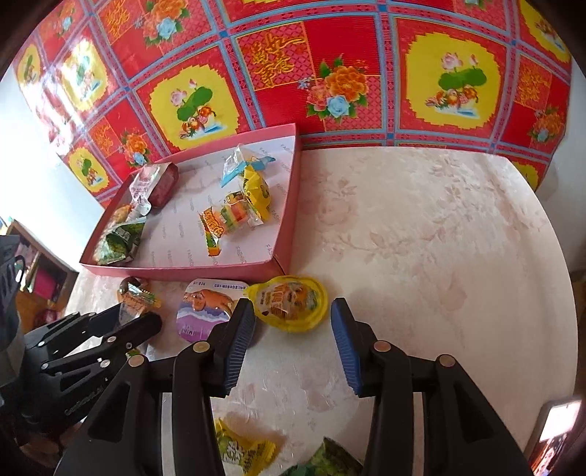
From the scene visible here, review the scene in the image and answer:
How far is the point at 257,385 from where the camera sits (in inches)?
4.57

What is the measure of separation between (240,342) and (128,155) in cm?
34.6

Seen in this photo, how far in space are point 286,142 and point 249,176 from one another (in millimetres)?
80

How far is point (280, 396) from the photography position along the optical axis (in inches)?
4.34

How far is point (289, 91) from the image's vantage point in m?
0.189

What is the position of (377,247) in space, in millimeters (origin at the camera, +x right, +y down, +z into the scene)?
(59, 2, 152)

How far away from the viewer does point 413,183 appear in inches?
7.00

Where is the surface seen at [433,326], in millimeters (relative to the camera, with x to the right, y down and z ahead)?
(85, 50, 111)

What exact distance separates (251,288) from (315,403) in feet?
0.268

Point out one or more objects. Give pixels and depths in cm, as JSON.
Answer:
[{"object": "yellow jelly cup", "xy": [289, 304], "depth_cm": 12.6}]

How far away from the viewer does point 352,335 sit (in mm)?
82

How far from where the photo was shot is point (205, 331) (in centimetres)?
12.7

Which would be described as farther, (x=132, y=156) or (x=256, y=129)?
(x=132, y=156)

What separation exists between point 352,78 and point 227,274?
206mm

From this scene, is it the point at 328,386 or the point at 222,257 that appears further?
the point at 222,257

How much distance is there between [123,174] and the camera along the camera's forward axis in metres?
0.297

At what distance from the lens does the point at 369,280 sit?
0.459ft

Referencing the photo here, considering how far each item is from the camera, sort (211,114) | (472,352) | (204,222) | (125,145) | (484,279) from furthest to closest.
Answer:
1. (125,145)
2. (211,114)
3. (204,222)
4. (484,279)
5. (472,352)
